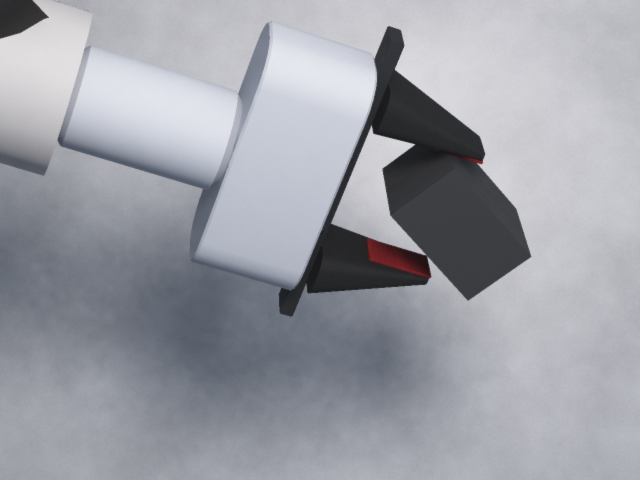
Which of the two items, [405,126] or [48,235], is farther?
[48,235]

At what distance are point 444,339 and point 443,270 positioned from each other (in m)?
0.266

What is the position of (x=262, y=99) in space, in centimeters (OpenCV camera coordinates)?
(-2.2, -5.3, 63.3)

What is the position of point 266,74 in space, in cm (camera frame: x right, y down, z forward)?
(-2.0, -6.3, 63.0)

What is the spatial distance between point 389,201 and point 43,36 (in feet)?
0.502

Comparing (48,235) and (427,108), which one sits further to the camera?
(48,235)

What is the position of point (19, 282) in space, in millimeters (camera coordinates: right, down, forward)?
(-170, 24, 939)

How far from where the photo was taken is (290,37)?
0.644m

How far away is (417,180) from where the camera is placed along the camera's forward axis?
0.668 m

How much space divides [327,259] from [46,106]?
0.132m

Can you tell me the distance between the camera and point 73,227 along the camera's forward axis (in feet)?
3.088

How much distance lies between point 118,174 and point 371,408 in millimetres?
195

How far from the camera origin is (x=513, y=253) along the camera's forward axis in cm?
67.3

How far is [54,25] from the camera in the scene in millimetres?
626

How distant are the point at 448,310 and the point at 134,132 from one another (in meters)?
0.341

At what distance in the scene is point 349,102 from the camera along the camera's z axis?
2.089 ft

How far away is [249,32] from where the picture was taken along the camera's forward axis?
94.8 centimetres

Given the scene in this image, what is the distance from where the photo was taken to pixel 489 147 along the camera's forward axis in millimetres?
945

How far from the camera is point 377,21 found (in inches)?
37.36

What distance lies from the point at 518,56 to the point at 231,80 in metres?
0.164

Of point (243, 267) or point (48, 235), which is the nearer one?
point (243, 267)
